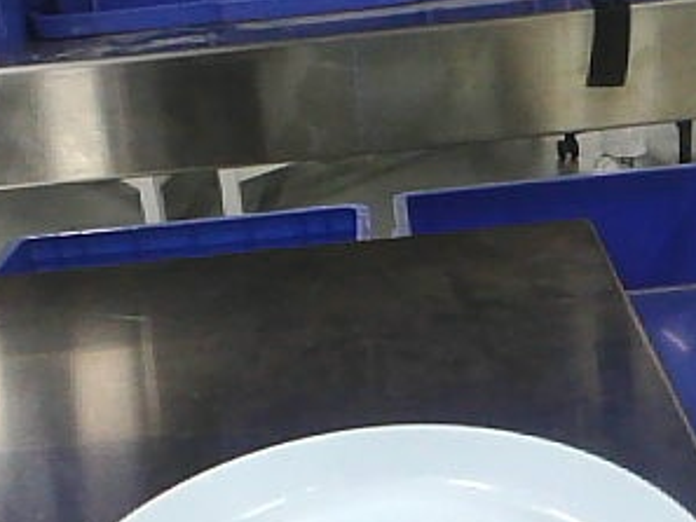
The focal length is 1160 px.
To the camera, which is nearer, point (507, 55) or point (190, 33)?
point (507, 55)

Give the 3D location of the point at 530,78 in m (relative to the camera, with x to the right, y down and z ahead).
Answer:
(0.087, -0.087, 0.558)

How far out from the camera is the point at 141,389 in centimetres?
46.9

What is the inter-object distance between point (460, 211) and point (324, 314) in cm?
94.6

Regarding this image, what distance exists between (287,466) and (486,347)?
0.415ft

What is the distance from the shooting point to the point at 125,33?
676 millimetres

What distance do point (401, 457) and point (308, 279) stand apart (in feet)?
0.620

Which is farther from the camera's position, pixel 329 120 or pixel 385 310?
pixel 329 120

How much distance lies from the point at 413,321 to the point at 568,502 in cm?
16.3

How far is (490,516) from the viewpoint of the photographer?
1.163 ft

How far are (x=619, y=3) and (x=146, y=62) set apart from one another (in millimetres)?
222

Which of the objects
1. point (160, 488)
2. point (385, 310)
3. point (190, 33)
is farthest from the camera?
point (190, 33)

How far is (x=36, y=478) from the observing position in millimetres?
415

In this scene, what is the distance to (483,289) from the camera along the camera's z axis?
52.0 centimetres

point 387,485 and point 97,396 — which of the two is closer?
point 387,485

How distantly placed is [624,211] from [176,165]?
0.986 m

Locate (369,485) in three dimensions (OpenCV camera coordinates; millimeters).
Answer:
(7, 73, 372)

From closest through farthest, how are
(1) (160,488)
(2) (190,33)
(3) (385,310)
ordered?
(1) (160,488), (3) (385,310), (2) (190,33)

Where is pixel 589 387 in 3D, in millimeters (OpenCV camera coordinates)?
(90, 47, 430)

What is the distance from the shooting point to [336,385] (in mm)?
455

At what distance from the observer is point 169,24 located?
68.2cm

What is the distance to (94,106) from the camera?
564 millimetres

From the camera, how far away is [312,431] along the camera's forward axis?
423 millimetres
